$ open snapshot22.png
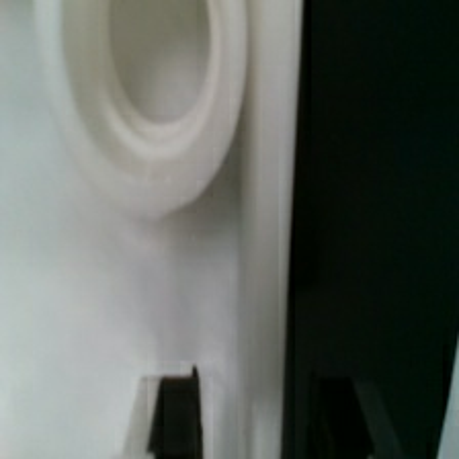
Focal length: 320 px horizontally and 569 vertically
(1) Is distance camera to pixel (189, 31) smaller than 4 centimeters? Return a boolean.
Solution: False
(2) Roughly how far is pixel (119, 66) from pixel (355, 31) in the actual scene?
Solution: 7 centimeters.
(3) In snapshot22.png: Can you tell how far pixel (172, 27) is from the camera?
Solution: 10 centimeters.
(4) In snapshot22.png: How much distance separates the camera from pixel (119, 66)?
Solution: 10 centimeters.
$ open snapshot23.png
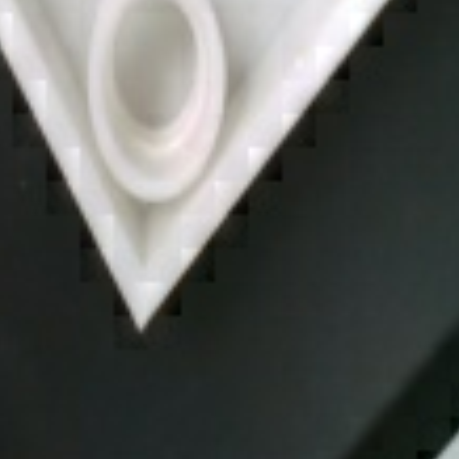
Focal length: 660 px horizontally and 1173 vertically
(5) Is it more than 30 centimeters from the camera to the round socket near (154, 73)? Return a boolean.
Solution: False
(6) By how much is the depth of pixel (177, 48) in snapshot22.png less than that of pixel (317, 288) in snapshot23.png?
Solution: 10 centimeters.
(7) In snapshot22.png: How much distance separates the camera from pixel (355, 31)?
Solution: 10 centimeters.
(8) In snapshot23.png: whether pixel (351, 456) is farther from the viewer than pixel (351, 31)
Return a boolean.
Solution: True
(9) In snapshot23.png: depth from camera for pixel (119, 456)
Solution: 20 centimeters.
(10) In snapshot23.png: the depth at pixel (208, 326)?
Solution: 19 centimeters.
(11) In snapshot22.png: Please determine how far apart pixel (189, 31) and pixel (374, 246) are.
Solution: 8 centimeters.
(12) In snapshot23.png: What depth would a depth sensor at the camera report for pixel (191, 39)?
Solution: 18 centimeters.
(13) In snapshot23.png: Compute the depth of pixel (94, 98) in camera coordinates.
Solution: 15 centimeters.
